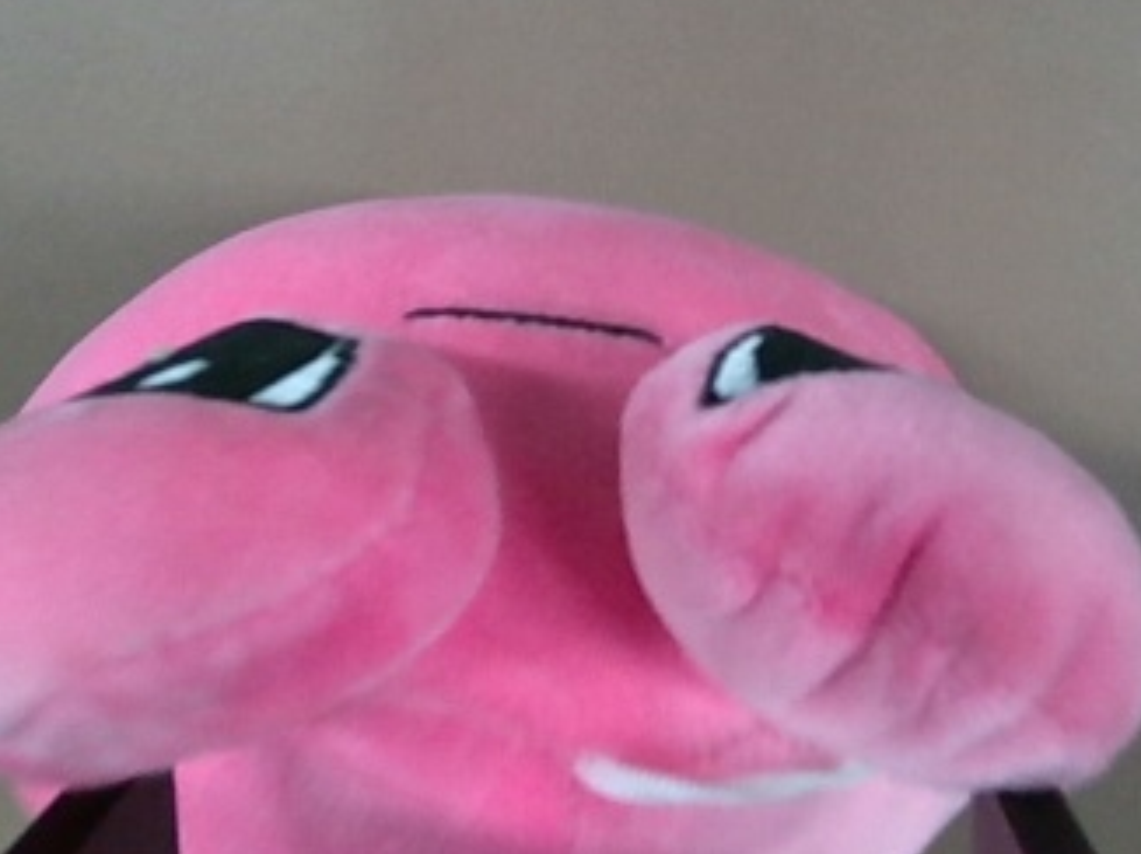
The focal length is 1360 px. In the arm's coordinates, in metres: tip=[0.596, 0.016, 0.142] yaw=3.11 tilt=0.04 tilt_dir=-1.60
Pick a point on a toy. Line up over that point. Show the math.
Toy: at (572, 593)
Spot straight below the gripper: (602, 677)
Offset right in the picture: about -0.004 m
Offset up in the picture: about 0.012 m
Picture right, in the arm's axes = (cos(yaw), sin(yaw)) = (cos(3.11), sin(3.11)) = (-1.000, 0.032)
Picture up, in the arm's axes = (-sin(yaw), cos(yaw)) = (-0.032, -1.000)
Move = offset right * picture right + offset up * picture up = -0.004 * (-1.000, 0.032) + 0.012 * (-0.032, -1.000) = (0.004, -0.012) m
New position = tip + move = (0.596, 0.016) + (0.004, -0.012) = (0.600, 0.004) m
Length of the move = sqrt(0.004^2 + (-0.012)^2) = 0.013 m
Lined up already (within 0.02 m)? 0.013 < 0.02, so yes
